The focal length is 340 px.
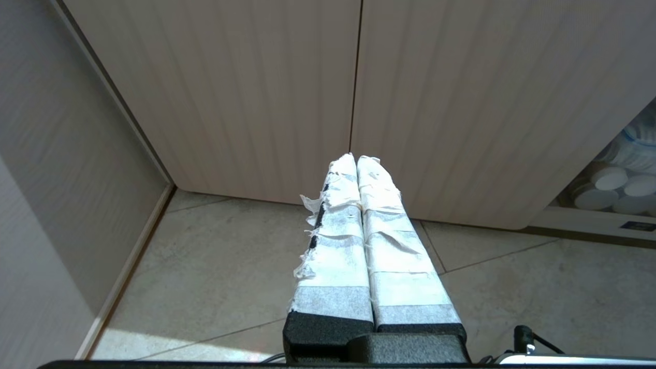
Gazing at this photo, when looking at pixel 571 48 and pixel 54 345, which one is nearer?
pixel 571 48

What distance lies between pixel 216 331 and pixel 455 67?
65.7cm

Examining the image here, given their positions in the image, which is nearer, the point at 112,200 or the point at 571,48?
the point at 571,48

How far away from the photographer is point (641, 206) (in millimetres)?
749

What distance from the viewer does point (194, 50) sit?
0.515m

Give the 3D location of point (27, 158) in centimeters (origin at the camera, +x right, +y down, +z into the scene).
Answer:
(-44.6, -3.8, 50.1)

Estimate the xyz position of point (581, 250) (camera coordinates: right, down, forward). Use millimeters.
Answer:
(616, 160, 824)

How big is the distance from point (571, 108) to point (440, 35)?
23.8 centimetres

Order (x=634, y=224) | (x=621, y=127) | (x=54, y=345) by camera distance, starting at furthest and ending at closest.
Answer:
(x=634, y=224), (x=54, y=345), (x=621, y=127)

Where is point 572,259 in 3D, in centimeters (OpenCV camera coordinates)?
(58.3, 17.8, 81.0)

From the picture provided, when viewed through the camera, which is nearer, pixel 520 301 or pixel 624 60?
pixel 624 60

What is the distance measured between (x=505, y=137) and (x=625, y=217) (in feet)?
1.397

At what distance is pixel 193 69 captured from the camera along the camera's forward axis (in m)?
0.544

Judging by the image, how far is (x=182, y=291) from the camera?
74.4cm

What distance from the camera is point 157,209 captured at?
0.839 m

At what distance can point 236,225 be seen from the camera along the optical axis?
2.784 feet

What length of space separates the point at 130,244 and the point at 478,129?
75.1cm

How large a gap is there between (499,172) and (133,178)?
0.753m

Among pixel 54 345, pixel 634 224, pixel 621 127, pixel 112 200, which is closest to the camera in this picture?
pixel 621 127

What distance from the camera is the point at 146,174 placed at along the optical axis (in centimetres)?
78.6

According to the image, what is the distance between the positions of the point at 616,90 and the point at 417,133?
0.277 m

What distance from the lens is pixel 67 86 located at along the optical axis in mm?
551

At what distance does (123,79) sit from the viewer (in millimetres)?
580
